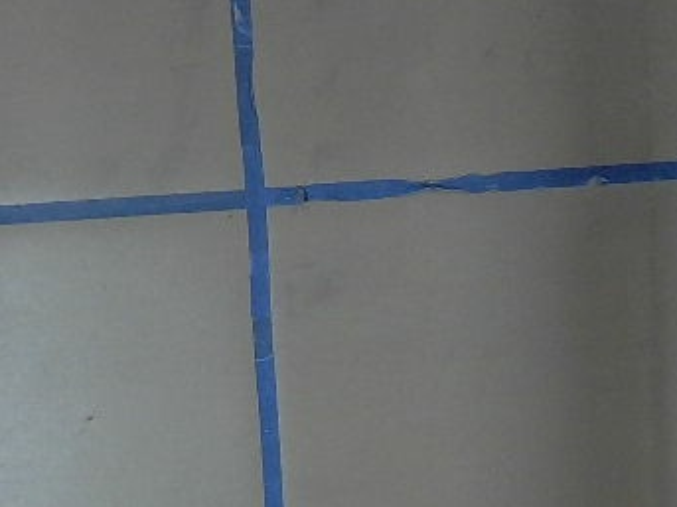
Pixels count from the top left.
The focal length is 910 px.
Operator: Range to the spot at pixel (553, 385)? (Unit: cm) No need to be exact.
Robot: Roughly 49 cm from the viewpoint.
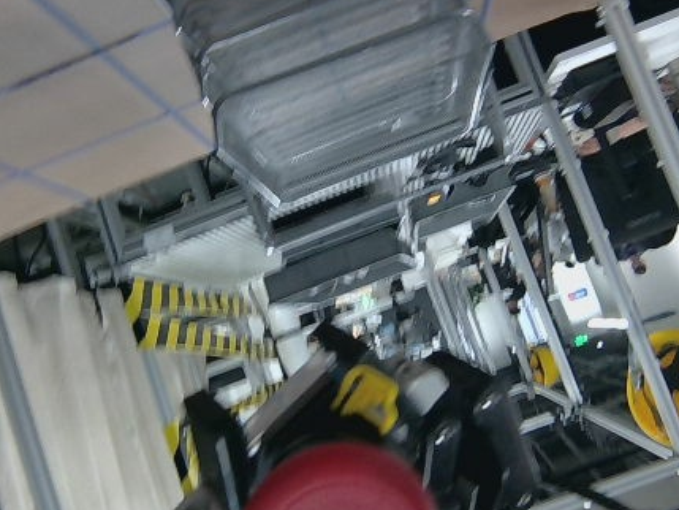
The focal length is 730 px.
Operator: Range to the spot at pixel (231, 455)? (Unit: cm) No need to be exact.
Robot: Roughly 25 cm from the viewpoint.
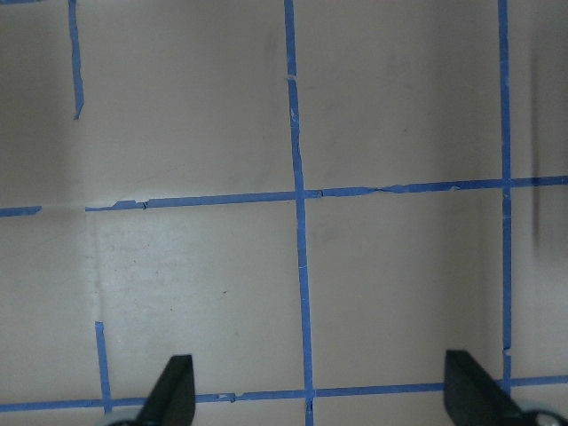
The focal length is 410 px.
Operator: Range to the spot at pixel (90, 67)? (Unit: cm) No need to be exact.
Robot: Roughly 46 cm from the viewpoint.
